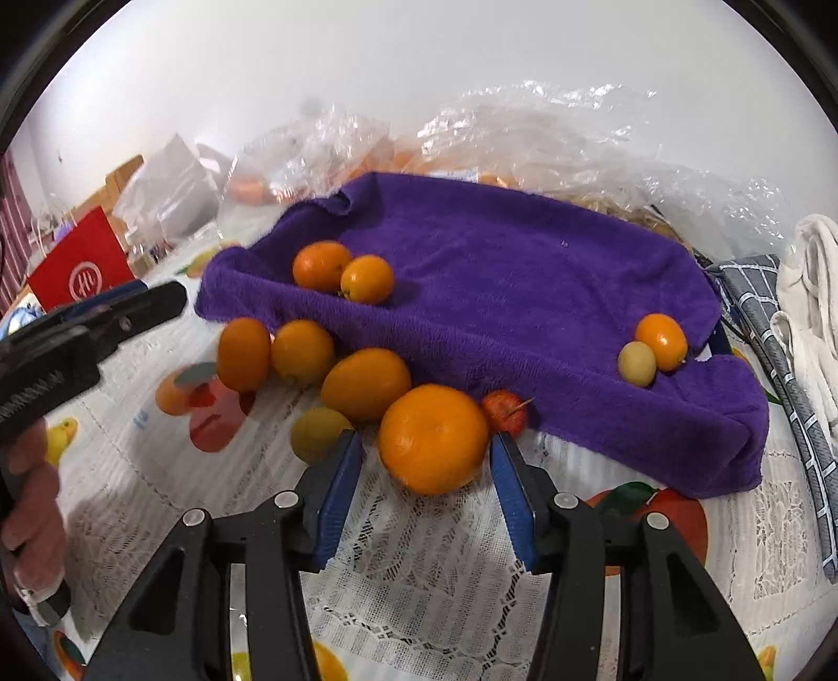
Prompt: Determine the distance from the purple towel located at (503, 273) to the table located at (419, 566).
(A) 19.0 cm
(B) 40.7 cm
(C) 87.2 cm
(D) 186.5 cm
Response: A

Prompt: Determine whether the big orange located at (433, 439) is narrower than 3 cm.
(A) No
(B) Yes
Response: A

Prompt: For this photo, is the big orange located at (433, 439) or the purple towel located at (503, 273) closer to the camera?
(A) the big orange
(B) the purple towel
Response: A

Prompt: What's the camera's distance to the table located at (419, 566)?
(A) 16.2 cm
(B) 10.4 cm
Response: B

